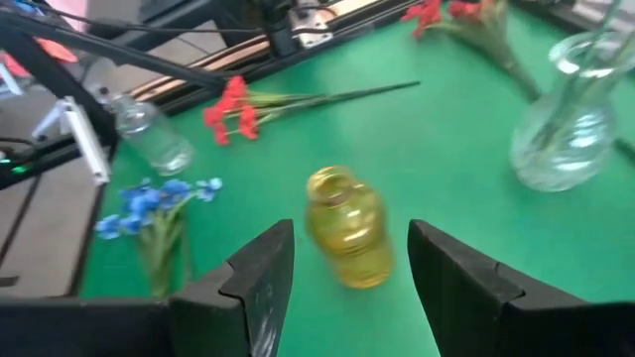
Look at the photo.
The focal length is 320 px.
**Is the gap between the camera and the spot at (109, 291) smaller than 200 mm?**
no

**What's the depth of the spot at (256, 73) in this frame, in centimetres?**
roughly 58.0 cm

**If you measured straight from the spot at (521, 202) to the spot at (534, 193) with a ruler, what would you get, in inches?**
roughly 0.7 in

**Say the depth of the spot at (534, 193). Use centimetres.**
roughly 31.6 cm

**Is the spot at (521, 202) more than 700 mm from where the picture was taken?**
no

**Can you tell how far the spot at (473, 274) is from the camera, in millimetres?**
roughly 68 mm

